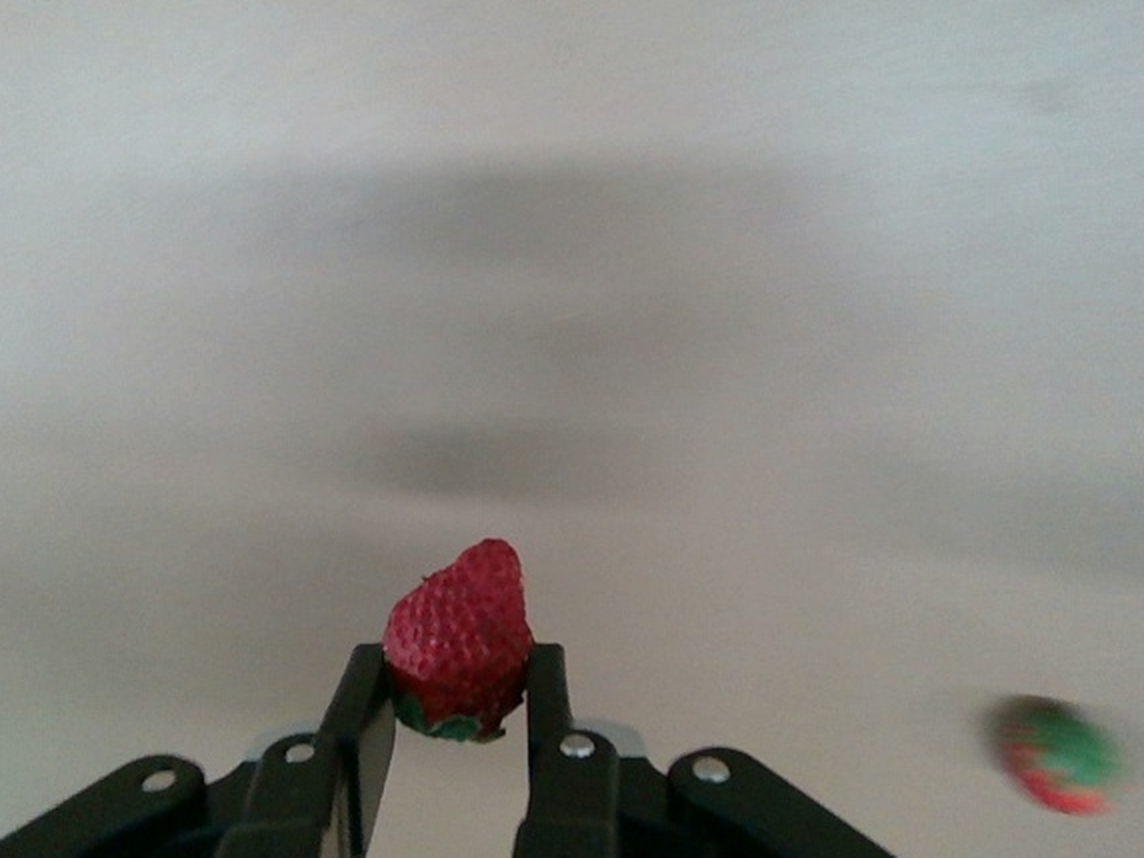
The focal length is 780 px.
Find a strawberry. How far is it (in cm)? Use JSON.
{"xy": [461, 643], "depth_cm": 14.4}
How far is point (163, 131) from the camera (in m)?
0.318
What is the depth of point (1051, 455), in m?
0.255
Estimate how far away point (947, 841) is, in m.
0.305
